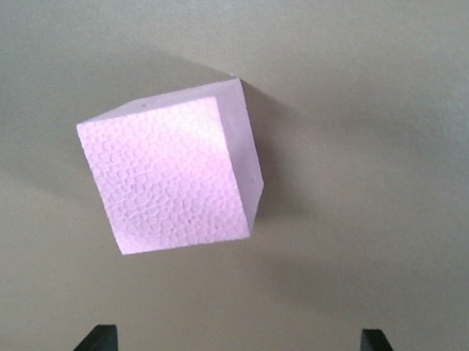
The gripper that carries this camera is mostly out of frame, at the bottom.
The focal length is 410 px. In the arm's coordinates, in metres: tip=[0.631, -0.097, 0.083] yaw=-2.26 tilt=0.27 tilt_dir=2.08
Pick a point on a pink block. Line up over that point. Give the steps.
Pink block: at (171, 156)
Spot straight below the gripper: (262, 249)
Gap right in the picture ~ -0.029 m
Gap up in the picture ~ 0.073 m
Picture right, in the arm's axes = (cos(yaw), sin(yaw)) = (cos(-2.26), sin(-2.26)) = (-0.636, -0.772)
Picture up, in the arm's axes = (-sin(yaw), cos(yaw)) = (0.772, -0.636)
Move = gap right * picture right + gap up * picture up = -0.029 * (-0.636, -0.772) + 0.073 * (0.772, -0.636) = (0.075, -0.024) m
New position = tip + move = (0.631, -0.097) + (0.075, -0.024) = (0.706, -0.121) m
Length of the move = sqrt(0.075**2 + (-0.024)**2) = 0.079 m
Lined up to begin with (within 0.02 m)? 0.079 >= 0.02, so no
